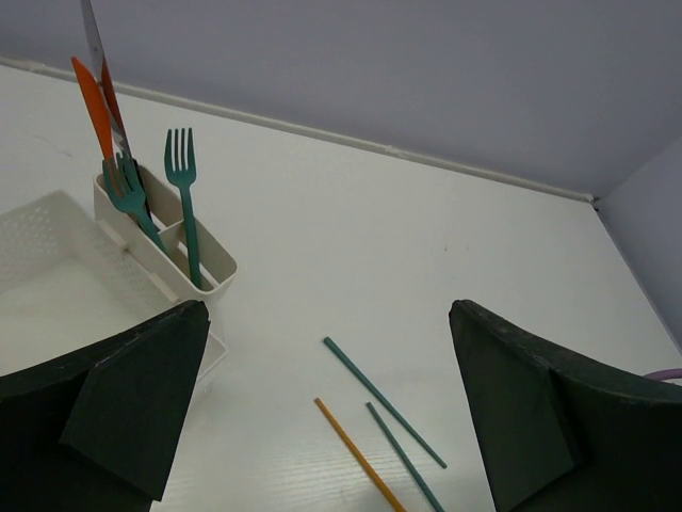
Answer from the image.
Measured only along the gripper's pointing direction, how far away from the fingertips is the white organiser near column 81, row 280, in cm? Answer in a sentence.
Projected onto the approach axis, the distance from the fingertips to the white organiser near column 81, row 280 comes to 15.8 centimeters.
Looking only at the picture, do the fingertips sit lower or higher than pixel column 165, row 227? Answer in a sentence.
In the picture, the fingertips appear lower than pixel column 165, row 227.
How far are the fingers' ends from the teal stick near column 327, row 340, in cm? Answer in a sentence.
Right now, the teal stick near column 327, row 340 is 32.7 centimeters from the gripper tips.
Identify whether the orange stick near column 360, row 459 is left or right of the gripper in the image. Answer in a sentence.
Horizontally, the orange stick near column 360, row 459 is offset from the gripper to the right.
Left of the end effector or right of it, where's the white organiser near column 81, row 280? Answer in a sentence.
Relative to the end effector, the white organiser near column 81, row 280 falls on the left.
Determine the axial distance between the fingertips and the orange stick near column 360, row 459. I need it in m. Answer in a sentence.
The forward distance from the fingertips along the gripper's pointing direction to the orange stick near column 360, row 459 is 0.025 meters.
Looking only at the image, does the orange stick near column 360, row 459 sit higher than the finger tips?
No.
